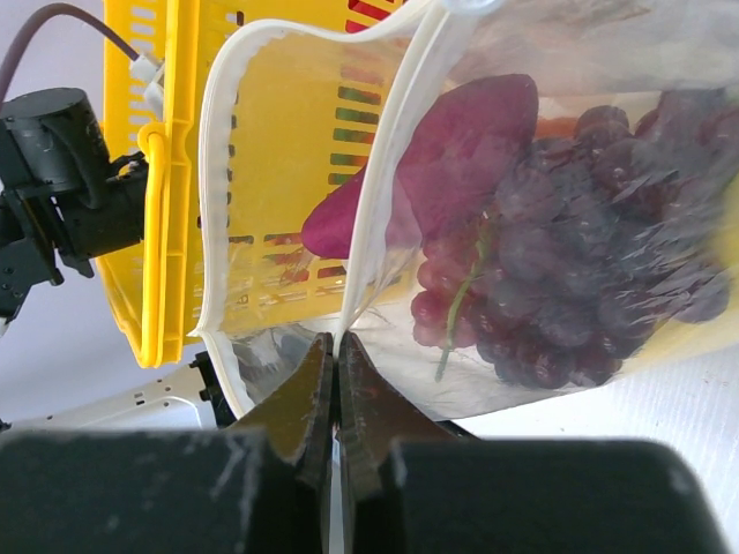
Relative to the camera, pixel [328, 341] sits at a depth of 13.5 centimeters.
Relative to the camera, pixel [69, 39] sits at a depth of 63.7 centimeters.
Relative to the camera, pixel [646, 429] sits at a depth of 29.4 centimeters.
Relative to the camera, pixel [703, 394] sits at a depth of 26.7 centimeters.
Relative to the camera, pixel [188, 161] sits at a depth of 28.3 centimeters.
Relative to the camera, pixel [109, 66] sits at a depth of 50.1 centimeters.
Measured from the camera, pixel [551, 423] is 34.7 centimeters away.
